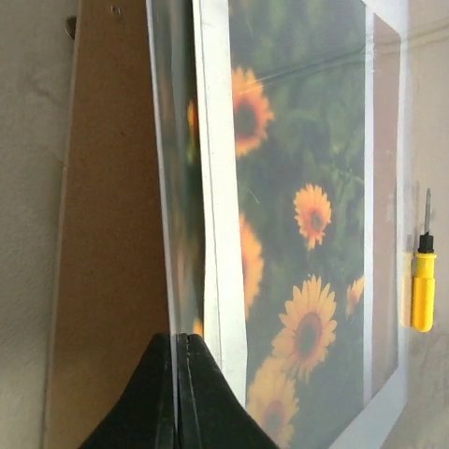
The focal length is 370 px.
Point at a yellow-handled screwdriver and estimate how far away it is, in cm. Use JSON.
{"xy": [425, 282], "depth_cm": 36.8}
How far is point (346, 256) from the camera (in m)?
0.273
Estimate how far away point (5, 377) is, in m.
0.108
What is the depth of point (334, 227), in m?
0.253
